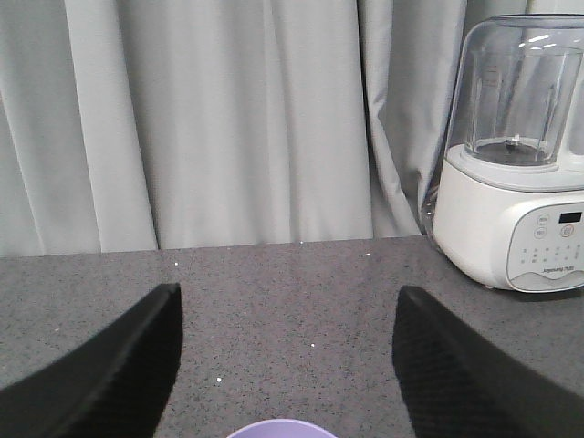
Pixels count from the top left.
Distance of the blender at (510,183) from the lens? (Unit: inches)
about 23.0 inches
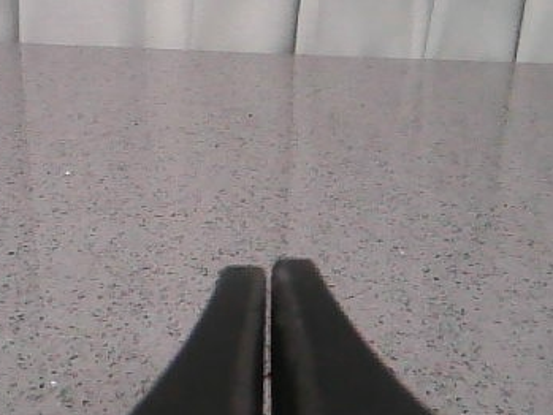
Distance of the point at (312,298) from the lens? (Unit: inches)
about 4.2 inches
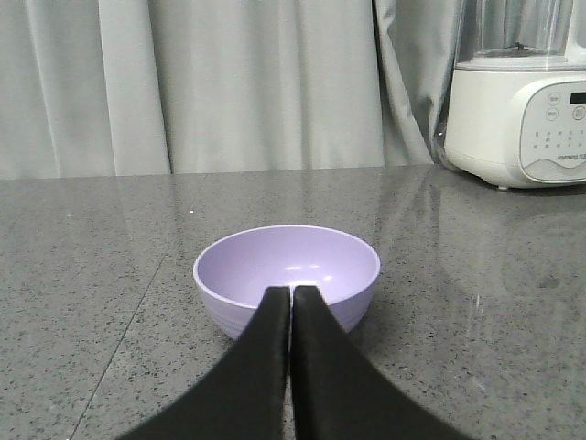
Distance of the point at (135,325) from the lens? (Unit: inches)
about 14.3 inches
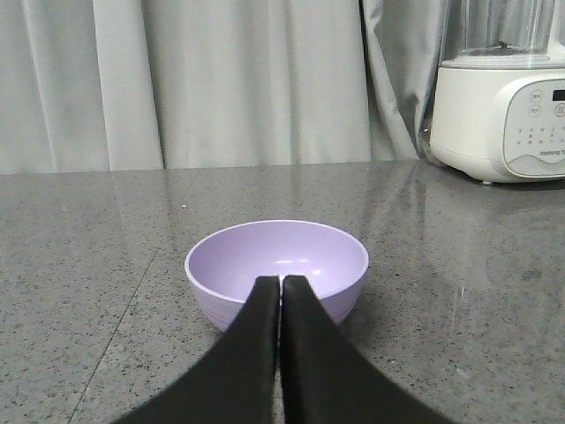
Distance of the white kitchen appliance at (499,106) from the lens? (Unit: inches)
about 23.2 inches
